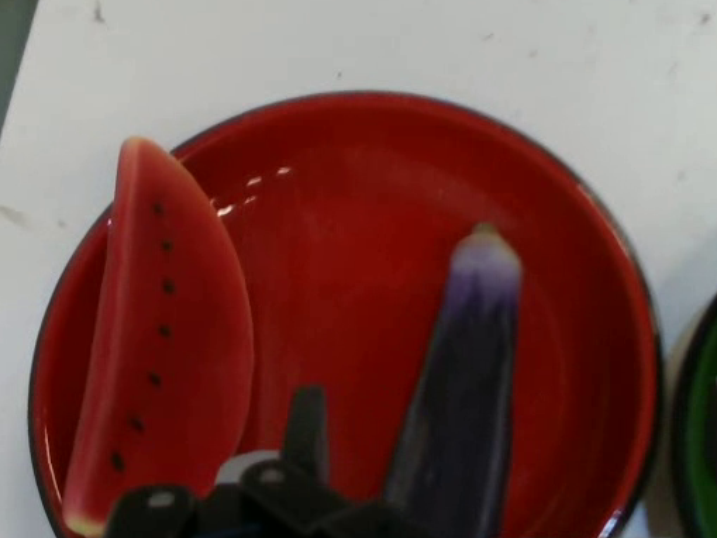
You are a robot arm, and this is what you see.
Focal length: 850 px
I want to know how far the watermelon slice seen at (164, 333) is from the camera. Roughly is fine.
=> The watermelon slice seen at (164, 333) lies at roughly 313 millimetres from the camera.
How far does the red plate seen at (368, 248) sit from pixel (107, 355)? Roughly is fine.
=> distance from pixel (107, 355) to the red plate seen at (368, 248) is roughly 133 millimetres
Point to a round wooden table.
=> I can't answer that: there isn't a round wooden table in the photo.
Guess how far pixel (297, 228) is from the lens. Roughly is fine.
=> Along the camera's viewing axis, pixel (297, 228) is 391 millimetres out.
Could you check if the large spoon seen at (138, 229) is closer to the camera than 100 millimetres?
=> I can't spot any large spoon.
